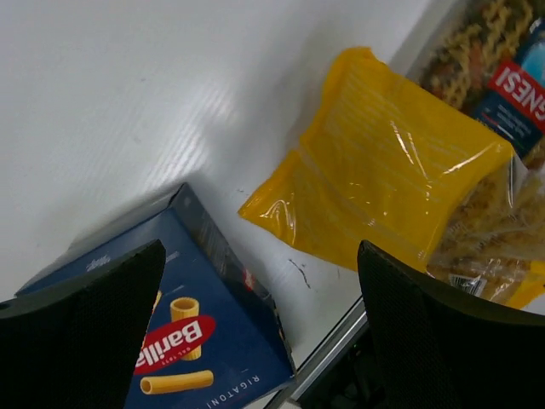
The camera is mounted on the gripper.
lens-to-point at 60,273 distance (mm): 242
estimated depth of the point at 372,356 (mm): 341
the point at 7,88 distance to camera (mm): 273
which nearer the point at 170,37 vs the point at 37,298: point at 37,298
the point at 332,51 distance from lens (mm): 284
depth to the point at 169,81 (mm): 281
